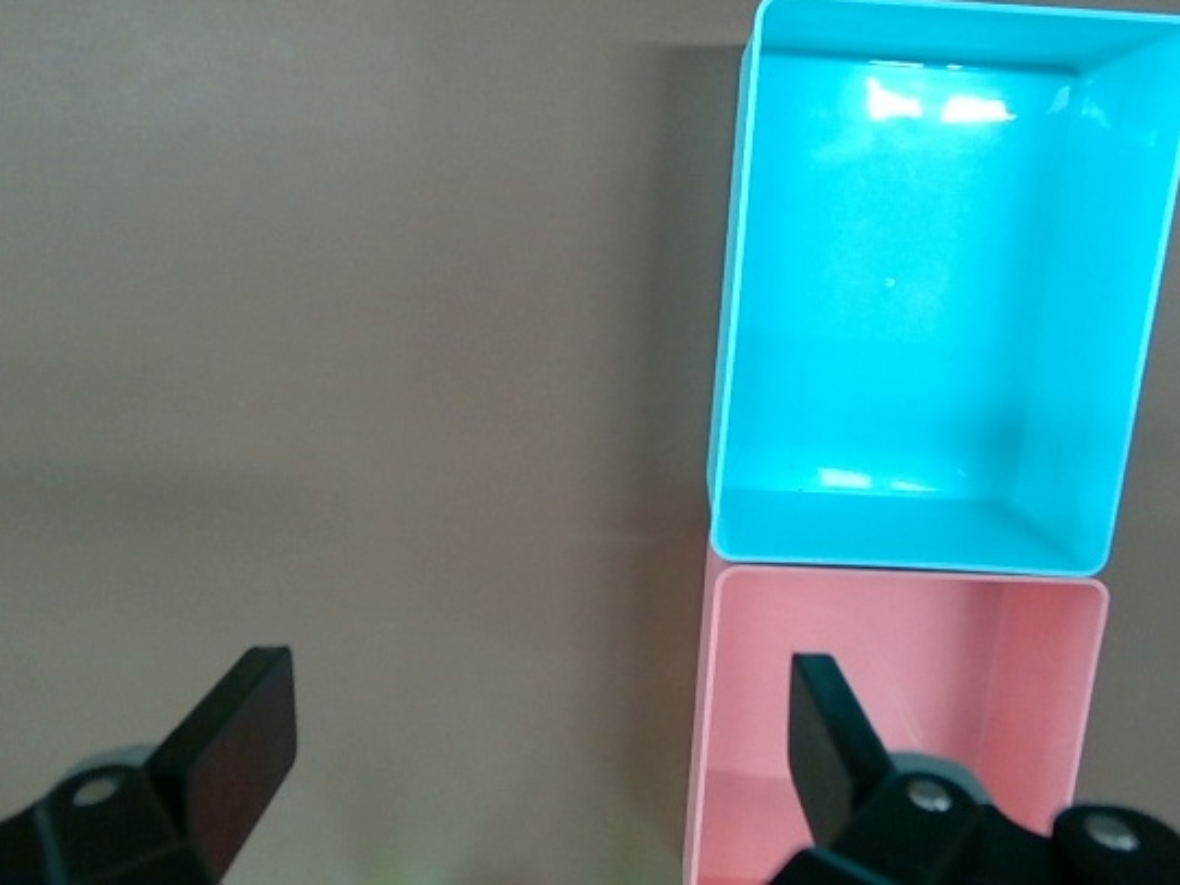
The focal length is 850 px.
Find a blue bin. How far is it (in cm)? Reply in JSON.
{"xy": [956, 175], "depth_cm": 55.8}
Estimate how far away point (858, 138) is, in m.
0.553
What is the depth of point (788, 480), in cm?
59.8
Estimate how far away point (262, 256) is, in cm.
56.4
